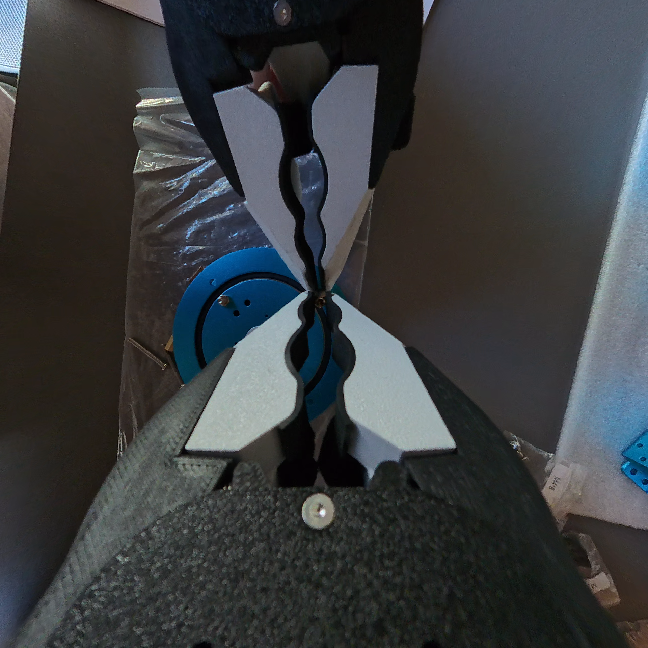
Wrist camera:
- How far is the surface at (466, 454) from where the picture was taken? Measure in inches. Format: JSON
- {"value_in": 2.5}
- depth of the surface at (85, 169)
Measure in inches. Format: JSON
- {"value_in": 8.1}
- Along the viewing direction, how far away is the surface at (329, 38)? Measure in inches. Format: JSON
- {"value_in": 3.7}
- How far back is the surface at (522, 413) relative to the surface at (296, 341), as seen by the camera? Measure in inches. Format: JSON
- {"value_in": 3.6}
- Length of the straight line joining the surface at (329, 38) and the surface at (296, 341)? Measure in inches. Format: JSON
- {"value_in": 4.2}
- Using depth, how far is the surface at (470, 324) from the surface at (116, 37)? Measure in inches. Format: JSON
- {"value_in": 12.9}
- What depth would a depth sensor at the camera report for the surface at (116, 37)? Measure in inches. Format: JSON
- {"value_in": 7.7}
